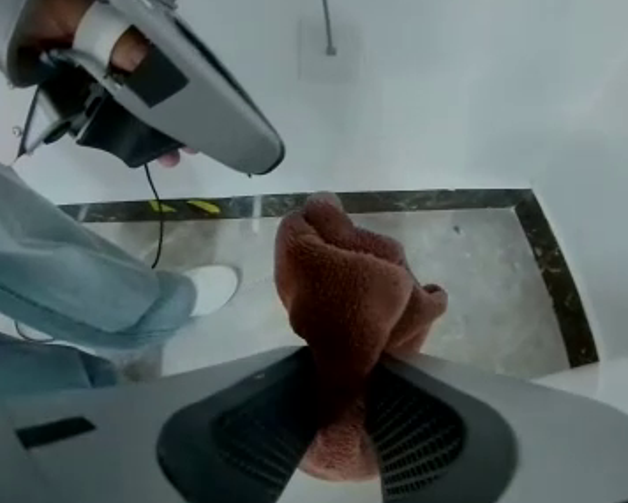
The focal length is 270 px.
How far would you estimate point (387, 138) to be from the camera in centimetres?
46.4

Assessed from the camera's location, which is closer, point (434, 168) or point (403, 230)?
point (434, 168)

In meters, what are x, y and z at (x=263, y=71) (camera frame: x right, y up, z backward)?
(-0.081, 0.263, -0.341)

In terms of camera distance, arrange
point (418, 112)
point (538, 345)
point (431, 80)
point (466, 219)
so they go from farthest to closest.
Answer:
point (466, 219) > point (538, 345) > point (418, 112) > point (431, 80)

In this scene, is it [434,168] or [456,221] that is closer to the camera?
[434,168]

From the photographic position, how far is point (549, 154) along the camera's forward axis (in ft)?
1.63

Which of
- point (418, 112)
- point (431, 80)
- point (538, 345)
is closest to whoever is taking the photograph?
point (431, 80)

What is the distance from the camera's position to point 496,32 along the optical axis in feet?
0.87

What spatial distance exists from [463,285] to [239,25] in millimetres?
678

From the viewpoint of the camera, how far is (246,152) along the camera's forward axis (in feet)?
0.38

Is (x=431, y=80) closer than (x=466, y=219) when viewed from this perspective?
Yes

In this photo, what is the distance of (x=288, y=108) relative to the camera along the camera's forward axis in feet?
1.32

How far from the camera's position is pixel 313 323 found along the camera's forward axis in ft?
0.29

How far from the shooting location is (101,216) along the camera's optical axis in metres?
0.63

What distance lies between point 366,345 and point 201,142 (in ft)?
0.34

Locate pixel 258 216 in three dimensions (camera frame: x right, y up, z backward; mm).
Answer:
(-140, 86, -661)

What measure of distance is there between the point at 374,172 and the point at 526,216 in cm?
49.7

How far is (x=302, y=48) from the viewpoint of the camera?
12.24 inches

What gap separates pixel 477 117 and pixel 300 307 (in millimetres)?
537

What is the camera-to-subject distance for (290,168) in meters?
0.52

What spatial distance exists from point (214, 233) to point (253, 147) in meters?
0.58

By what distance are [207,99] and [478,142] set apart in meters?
0.58

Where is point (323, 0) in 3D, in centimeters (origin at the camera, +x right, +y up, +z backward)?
(0.2, 30.6, -24.5)
